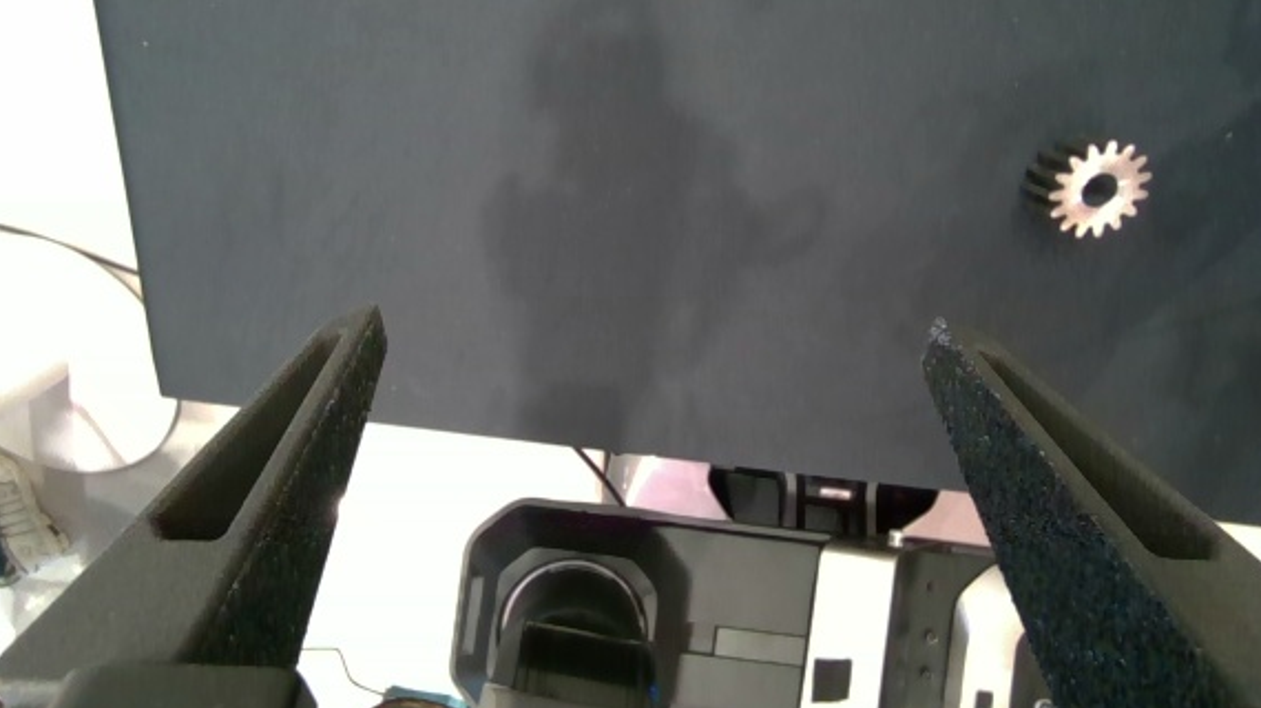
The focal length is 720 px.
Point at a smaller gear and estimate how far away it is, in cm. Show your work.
Location: (1089, 178)
Endpoints: (1083, 142), (1094, 236)
Size in the image = sqrt((1094 - 1083)^2 + (236 - 142)^2) = 95 px
Physical size: about 4.2 cm
Distance from the camera = focal length * physical size / size in the image = 720 * 4.2 / 95 = 31.8 cm
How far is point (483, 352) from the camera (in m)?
0.38
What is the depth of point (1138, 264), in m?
0.35
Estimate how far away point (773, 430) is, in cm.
39.4
